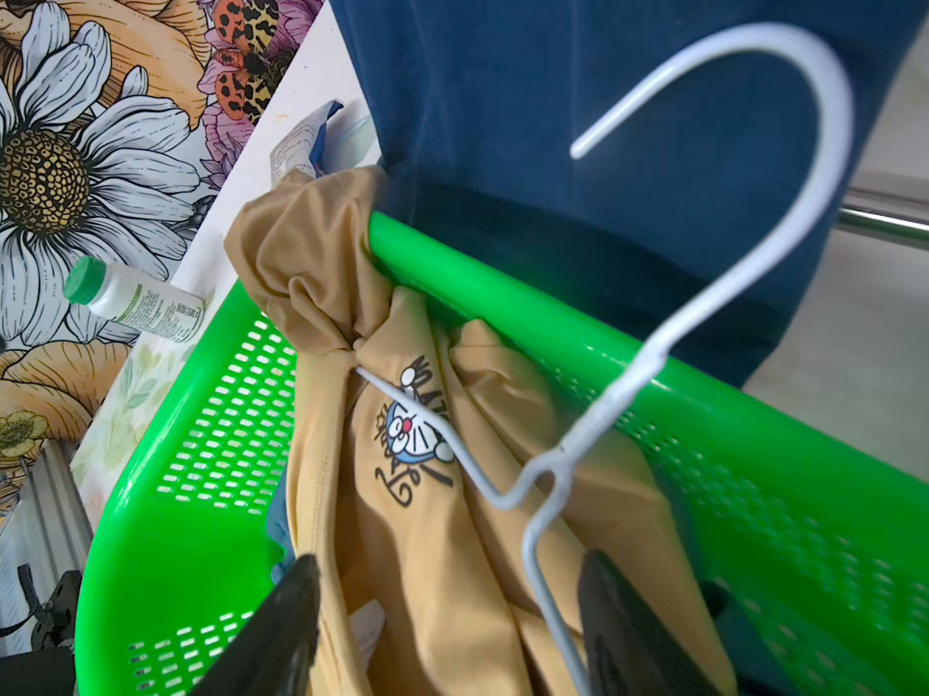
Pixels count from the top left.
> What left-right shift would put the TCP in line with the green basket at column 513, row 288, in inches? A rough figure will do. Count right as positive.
1
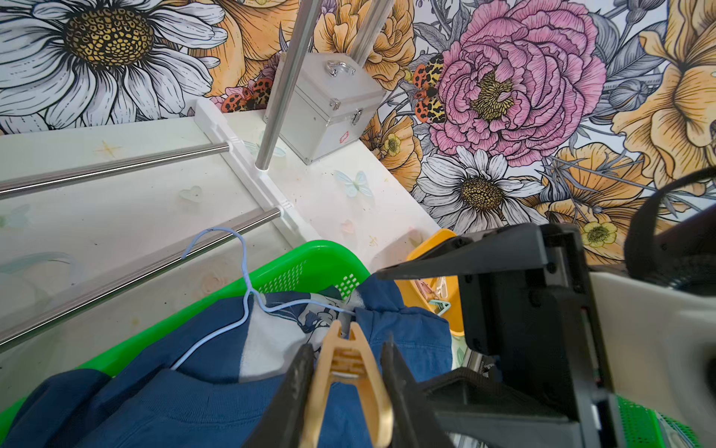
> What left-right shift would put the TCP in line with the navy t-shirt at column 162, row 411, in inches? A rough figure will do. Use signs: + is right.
-5
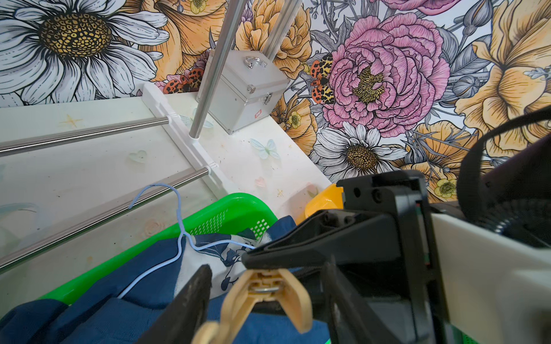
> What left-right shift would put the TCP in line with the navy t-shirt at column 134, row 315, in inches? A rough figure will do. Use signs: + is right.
-5
